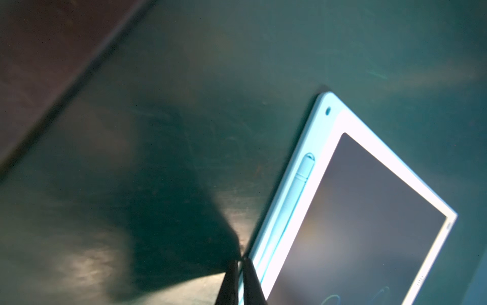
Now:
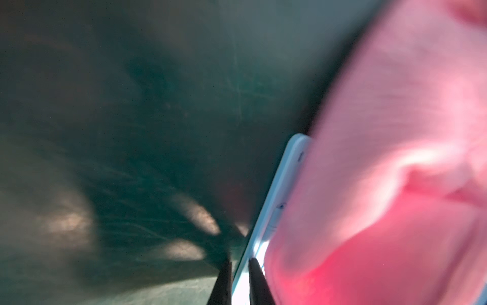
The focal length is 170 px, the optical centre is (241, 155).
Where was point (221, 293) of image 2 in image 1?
on the gripper
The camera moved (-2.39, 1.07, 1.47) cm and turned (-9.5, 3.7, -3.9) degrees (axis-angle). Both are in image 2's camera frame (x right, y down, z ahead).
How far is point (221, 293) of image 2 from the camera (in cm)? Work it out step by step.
Match in image 1: it moves with the camera, so can't triangulate
Depth ≈ 6.7 cm
